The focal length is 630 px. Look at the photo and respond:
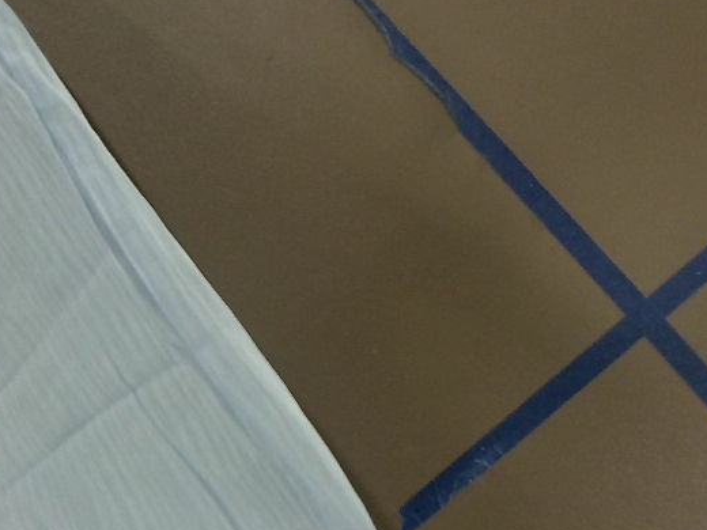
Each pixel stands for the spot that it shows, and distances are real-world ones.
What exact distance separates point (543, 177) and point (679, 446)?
4.36 inches

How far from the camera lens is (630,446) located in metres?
0.236

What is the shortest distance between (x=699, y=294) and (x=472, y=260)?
8.4cm

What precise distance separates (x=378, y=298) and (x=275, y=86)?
0.097 m

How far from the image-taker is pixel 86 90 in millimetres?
261

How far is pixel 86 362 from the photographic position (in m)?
0.249

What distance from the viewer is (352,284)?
0.248 meters

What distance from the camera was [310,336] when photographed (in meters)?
0.247

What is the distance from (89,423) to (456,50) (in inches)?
8.21

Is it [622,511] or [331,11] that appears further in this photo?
[331,11]

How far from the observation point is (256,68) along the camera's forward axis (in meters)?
0.257

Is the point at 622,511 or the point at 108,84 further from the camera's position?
the point at 108,84

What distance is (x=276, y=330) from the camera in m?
0.248

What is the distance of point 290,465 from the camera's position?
0.783 feet

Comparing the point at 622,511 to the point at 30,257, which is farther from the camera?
the point at 30,257

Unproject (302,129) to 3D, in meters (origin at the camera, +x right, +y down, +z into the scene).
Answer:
(-0.021, -0.055, 0.254)

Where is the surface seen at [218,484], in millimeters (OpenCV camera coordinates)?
(-52, 84, 242)

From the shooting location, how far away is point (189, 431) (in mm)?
244

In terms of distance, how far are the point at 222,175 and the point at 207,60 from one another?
5.0 cm

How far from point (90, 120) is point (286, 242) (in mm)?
99

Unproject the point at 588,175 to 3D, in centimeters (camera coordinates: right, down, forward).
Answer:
(9.0, -3.4, 24.5)
